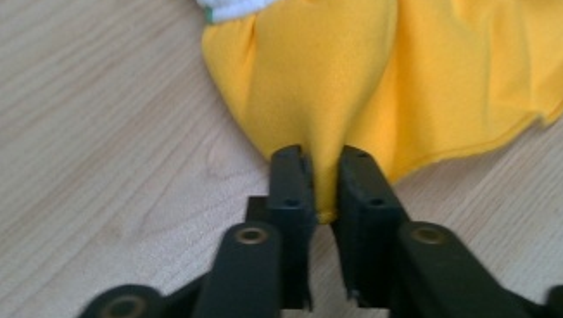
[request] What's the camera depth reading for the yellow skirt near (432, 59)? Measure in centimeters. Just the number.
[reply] 10.1
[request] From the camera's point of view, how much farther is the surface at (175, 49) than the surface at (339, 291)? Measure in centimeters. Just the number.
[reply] 2.7
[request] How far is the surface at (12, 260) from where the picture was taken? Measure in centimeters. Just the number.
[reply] 11.2
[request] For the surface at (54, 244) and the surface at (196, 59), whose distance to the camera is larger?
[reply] surface at (196, 59)
